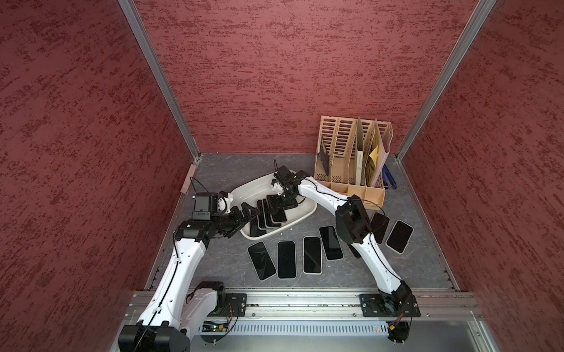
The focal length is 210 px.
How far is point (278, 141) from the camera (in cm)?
119.9
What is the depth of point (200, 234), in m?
0.527
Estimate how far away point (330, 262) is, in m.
0.853
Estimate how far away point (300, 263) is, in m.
0.849
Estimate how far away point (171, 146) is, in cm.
101.9
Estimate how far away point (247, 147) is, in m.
1.245
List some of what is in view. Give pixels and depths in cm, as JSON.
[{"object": "dark blue booklet", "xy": [323, 154], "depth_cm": 113.5}]
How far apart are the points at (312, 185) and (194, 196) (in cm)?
36.9
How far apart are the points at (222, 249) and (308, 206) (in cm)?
42.2
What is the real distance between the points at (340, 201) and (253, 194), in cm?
51.9
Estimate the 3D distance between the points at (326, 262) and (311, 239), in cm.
11.0
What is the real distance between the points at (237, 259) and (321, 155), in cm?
59.0
